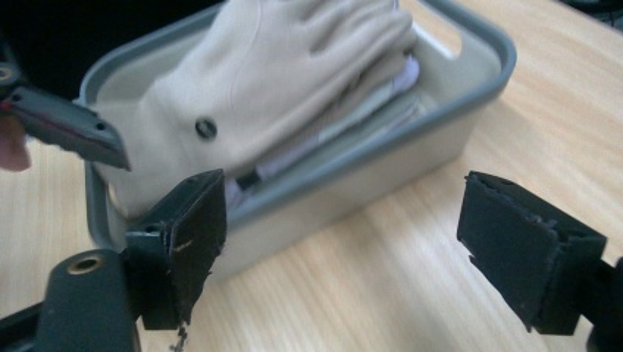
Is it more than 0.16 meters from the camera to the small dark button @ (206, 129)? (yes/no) yes
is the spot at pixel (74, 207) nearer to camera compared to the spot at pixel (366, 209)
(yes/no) no
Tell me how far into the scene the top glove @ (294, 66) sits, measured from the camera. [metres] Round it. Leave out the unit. 0.19
